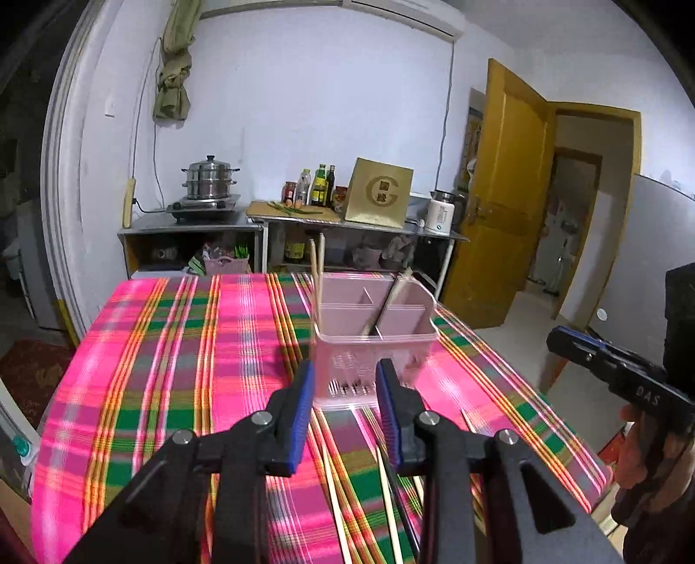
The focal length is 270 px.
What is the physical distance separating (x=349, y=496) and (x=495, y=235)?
5.904ft

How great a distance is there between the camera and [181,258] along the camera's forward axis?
118.3 centimetres

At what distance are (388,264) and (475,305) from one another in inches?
29.18

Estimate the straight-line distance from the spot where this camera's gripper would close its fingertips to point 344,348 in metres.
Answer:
0.149

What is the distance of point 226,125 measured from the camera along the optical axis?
3.968ft

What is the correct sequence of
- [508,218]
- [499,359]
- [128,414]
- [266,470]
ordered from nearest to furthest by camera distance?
[266,470] < [128,414] < [499,359] < [508,218]

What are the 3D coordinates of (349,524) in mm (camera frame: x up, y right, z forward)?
(-215, 6, 186)

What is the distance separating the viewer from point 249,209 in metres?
1.155

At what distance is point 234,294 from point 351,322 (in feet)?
1.058

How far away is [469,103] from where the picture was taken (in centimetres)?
140.7

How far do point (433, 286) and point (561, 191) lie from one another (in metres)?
3.023

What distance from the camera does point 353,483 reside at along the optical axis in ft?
0.750

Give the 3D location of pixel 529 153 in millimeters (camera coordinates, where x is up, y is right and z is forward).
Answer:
(1010, 1298, 1319)

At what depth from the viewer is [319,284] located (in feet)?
0.938

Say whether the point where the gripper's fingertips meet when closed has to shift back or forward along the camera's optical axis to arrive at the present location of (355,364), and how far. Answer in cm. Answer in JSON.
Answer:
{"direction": "forward", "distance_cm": 16.3}

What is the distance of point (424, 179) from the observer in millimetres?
1652

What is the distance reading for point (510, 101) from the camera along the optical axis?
1.093 metres

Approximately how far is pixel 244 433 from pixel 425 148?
6.240ft

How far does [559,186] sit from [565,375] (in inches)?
122.02

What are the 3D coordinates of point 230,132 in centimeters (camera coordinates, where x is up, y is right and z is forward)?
(96.5, -65.8, 123.6)

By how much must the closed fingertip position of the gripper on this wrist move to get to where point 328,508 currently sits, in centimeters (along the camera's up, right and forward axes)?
(-16.9, -1.4, 6.9)

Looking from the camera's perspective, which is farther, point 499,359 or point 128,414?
point 499,359

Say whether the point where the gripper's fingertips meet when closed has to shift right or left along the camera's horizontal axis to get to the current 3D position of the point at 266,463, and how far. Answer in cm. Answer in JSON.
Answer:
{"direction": "left", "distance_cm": 2.2}

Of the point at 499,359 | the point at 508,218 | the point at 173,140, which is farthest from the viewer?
the point at 508,218

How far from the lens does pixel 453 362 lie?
43.1 cm

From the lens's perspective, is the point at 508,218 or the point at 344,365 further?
the point at 508,218
